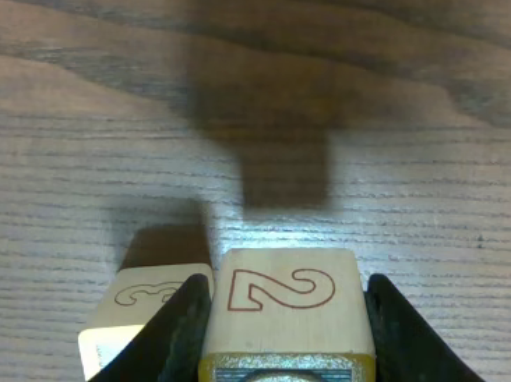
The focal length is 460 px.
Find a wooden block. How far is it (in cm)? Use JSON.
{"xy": [144, 286], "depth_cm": 12.5}
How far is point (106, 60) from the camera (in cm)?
12.5
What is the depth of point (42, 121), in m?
0.13
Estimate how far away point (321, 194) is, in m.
0.13
